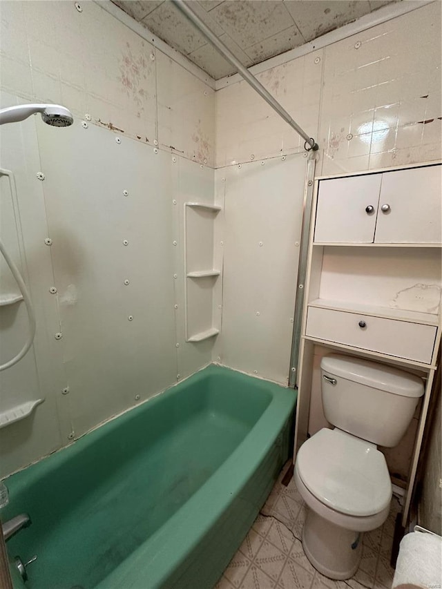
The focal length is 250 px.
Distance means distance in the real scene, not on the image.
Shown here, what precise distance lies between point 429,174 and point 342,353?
962mm

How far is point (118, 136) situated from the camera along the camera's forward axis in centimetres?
121

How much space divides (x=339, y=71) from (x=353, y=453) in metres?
1.91

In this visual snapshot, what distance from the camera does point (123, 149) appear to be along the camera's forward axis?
4.05ft

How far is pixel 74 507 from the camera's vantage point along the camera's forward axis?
1189 millimetres

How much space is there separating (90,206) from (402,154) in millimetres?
1486

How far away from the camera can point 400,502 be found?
1.42 metres

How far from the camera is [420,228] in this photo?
107 cm

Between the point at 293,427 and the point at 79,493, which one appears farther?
the point at 293,427

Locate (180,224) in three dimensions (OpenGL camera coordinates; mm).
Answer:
(-254, 439, -1596)

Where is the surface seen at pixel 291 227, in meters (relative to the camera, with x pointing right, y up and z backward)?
(0.43, 0.41, -1.56)

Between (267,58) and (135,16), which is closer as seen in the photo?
(135,16)

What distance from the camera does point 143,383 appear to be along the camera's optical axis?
1.52 metres

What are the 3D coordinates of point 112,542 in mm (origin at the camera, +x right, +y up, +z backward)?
(-475, -1089, -1114)

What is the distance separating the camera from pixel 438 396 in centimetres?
123

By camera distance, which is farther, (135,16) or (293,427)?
(293,427)

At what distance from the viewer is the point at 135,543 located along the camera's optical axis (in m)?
1.12

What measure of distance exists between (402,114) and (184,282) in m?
1.42

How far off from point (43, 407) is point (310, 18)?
2181mm

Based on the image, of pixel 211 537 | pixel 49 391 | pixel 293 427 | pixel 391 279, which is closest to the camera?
pixel 211 537

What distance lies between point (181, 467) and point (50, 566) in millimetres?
669

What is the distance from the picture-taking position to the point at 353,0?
1120mm

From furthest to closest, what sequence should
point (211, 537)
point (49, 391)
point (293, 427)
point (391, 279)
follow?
point (293, 427)
point (391, 279)
point (49, 391)
point (211, 537)
